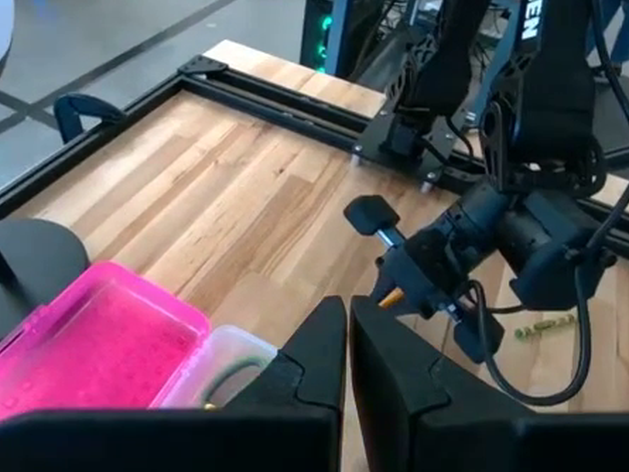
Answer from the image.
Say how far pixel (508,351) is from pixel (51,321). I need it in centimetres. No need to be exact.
About 46 centimetres
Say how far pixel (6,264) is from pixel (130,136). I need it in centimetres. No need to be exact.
About 28 centimetres
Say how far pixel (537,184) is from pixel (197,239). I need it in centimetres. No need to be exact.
About 37 centimetres
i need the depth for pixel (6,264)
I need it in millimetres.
About 436 millimetres
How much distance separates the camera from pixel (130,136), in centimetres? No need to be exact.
About 66 centimetres
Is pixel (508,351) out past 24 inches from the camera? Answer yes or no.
No
